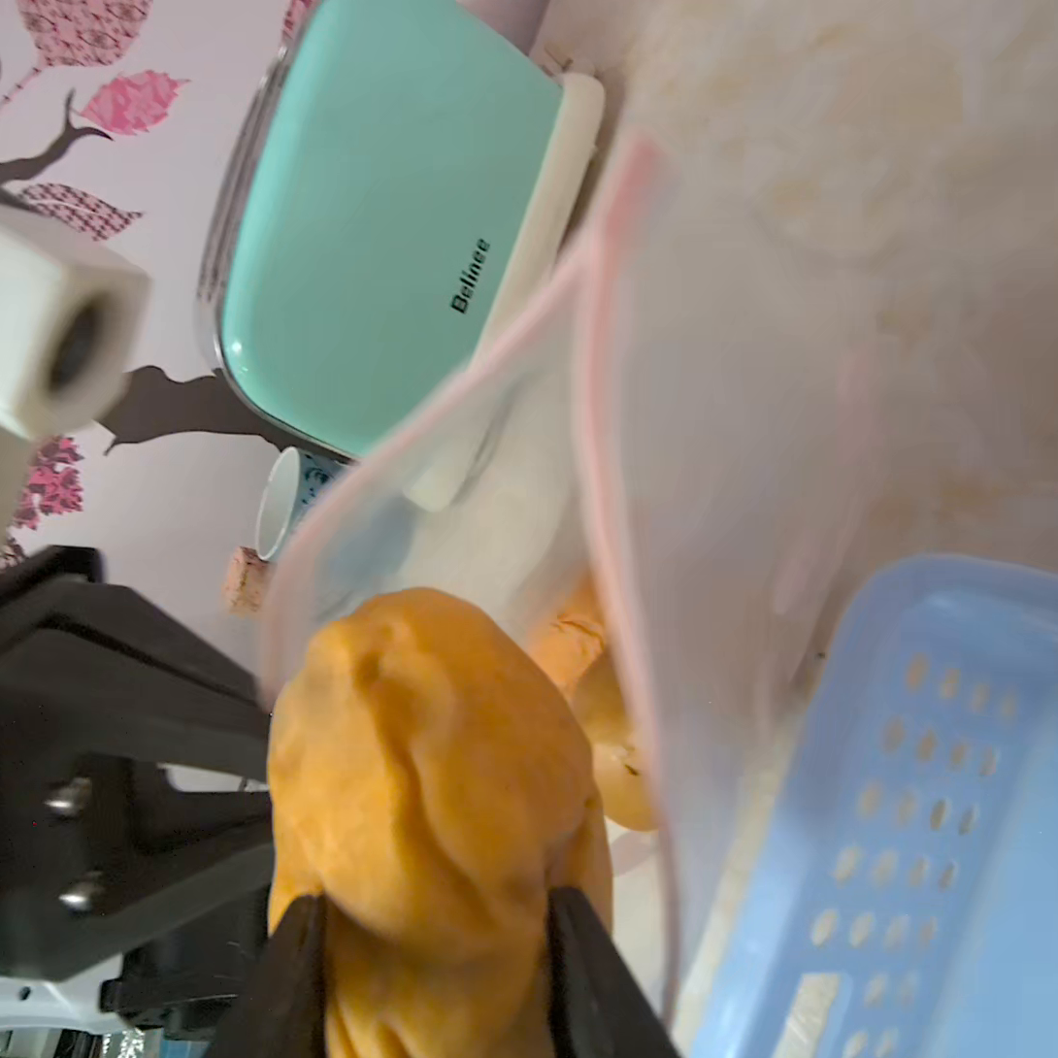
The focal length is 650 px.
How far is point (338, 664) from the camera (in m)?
0.09
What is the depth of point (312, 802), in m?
0.09
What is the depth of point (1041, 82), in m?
0.22
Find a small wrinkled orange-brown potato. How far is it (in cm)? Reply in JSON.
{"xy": [435, 798], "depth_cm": 8.3}
